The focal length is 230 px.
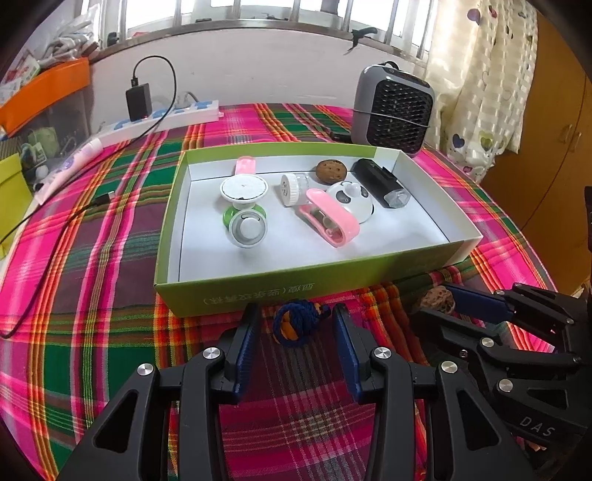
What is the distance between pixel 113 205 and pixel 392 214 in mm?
280

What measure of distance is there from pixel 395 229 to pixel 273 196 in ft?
0.369

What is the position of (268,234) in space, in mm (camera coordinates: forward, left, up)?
(167, 21, 12)

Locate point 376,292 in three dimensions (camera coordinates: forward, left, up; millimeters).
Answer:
(143, -53, -27)

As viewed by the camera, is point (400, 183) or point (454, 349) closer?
point (454, 349)

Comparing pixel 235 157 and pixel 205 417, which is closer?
pixel 205 417

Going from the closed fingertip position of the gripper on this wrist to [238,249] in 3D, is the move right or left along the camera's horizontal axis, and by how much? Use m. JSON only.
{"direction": "left", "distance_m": 0.040}

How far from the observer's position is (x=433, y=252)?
0.137 meters

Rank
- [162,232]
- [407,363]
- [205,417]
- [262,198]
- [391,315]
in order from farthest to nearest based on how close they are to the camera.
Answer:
[262,198]
[391,315]
[162,232]
[407,363]
[205,417]

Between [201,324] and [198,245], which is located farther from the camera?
[198,245]

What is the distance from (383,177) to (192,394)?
0.743ft

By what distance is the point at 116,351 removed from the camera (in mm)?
96

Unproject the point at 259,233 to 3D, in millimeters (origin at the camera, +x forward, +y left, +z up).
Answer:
(149, 24, 12)

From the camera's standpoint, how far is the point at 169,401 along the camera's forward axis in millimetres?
62

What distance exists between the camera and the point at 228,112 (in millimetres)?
372

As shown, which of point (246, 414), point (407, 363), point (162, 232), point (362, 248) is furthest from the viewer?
point (362, 248)

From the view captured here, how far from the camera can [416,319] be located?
0.111 meters

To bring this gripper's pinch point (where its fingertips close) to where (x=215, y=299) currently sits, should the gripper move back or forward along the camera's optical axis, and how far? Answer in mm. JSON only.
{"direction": "back", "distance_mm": 21}

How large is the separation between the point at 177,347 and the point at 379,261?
123 millimetres

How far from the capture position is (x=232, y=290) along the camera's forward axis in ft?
0.350

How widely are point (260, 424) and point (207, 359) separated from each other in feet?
0.166

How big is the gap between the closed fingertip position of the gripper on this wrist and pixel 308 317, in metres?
0.019

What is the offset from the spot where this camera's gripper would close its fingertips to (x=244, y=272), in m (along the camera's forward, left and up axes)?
(0.013, 0.033, 0.021)

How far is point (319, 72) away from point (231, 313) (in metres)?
0.598

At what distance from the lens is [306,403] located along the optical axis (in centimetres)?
9.8

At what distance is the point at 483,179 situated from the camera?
26.56 inches

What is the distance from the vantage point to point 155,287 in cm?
8.9
